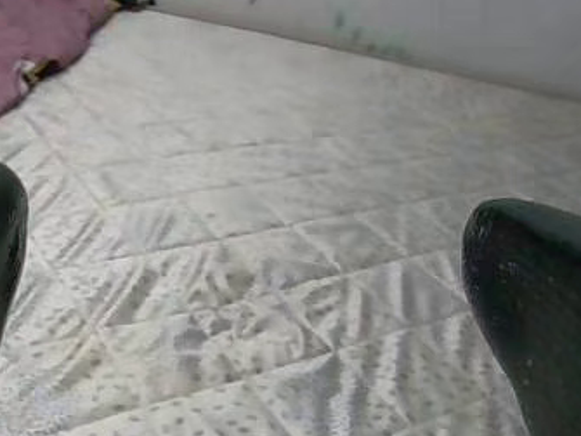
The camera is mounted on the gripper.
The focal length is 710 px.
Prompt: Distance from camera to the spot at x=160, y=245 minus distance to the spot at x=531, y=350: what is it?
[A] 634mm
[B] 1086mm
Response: A

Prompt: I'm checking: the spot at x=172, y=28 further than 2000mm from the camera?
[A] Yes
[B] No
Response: B

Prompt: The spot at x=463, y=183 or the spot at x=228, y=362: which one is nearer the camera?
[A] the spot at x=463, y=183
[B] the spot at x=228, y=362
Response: B

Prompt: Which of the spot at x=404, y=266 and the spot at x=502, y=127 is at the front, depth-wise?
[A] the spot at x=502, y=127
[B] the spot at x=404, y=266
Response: B

